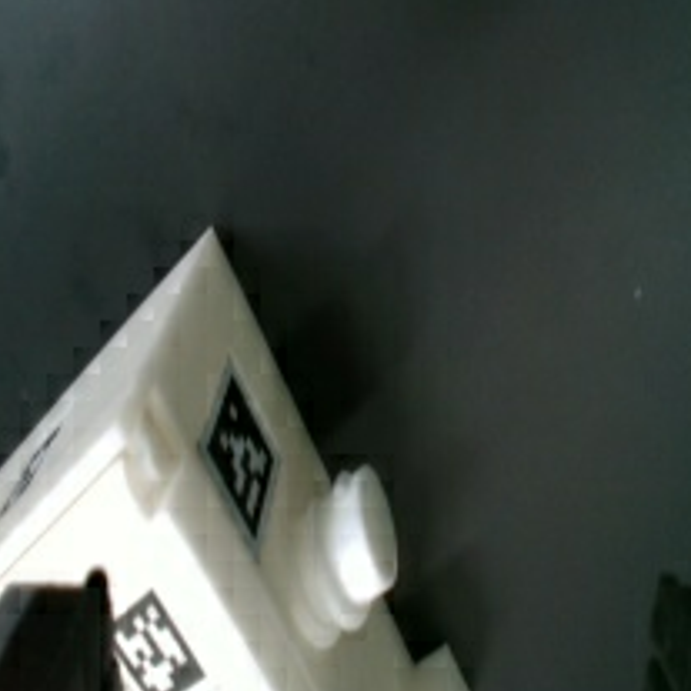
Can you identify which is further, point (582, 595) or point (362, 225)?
point (582, 595)

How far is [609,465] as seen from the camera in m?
0.166

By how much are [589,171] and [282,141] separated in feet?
0.276

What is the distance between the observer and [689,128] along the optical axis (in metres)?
0.134

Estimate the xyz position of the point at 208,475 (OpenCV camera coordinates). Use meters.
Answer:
(-0.034, 0.018, 0.132)

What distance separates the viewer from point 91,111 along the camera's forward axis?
6.16 inches

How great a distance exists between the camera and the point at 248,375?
15.8cm

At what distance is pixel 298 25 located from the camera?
14.1 cm

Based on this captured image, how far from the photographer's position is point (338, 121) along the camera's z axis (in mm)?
147

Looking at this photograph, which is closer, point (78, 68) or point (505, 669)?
point (78, 68)

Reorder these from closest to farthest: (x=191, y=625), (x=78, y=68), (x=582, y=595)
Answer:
(x=191, y=625) < (x=78, y=68) < (x=582, y=595)

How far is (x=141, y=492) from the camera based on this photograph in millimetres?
121

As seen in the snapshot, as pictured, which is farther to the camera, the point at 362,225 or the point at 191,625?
the point at 362,225

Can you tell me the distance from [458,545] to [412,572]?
0.059 ft

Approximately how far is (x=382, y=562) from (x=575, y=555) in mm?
76

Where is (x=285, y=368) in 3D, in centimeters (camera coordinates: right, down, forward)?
(-2.0, 0.4, 17.3)

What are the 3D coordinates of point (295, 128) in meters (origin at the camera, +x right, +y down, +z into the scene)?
(-0.014, -0.035, 0.149)

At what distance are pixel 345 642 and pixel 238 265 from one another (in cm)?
7.4

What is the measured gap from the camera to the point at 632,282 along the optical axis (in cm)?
14.8

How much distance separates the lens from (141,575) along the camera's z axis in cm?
12.8

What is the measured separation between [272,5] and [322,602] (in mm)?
92

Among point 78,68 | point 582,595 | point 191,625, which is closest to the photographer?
point 191,625
